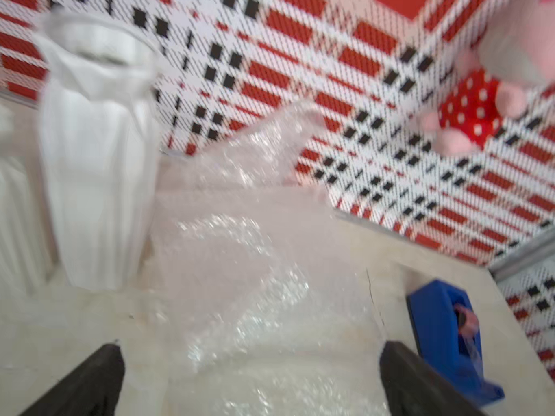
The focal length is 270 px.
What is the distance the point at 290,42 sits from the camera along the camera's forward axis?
38.7 cm

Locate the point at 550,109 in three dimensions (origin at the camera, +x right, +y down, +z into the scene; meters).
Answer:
(0.418, -0.144, 0.465)

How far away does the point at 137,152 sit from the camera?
0.173m

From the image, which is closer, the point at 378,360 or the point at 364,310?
the point at 378,360

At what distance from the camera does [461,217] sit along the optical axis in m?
0.627

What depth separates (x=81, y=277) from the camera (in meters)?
0.257

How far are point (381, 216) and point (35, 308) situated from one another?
0.612 metres

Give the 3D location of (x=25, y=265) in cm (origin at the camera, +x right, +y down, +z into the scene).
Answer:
(-22.1, 4.7, 21.7)

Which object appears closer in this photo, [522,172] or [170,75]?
[170,75]

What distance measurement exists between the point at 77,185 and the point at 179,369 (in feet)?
0.653

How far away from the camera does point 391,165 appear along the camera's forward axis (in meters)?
0.546

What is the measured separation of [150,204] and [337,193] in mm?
431

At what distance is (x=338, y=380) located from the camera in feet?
1.134

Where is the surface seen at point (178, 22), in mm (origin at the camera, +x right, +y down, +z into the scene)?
(-137, -241, 360)

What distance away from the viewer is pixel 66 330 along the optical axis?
246 millimetres

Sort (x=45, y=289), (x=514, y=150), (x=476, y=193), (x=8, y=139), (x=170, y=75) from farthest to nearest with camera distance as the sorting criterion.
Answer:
(x=476, y=193)
(x=514, y=150)
(x=170, y=75)
(x=45, y=289)
(x=8, y=139)

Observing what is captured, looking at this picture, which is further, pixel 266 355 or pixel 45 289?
pixel 266 355

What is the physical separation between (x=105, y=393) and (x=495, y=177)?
0.672 m

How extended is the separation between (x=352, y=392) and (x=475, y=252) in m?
0.516

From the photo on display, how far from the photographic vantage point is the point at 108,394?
0.087 meters

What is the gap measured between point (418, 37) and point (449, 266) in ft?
1.443

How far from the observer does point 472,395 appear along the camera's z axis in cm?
36.8

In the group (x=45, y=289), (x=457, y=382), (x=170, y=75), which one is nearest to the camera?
(x=45, y=289)
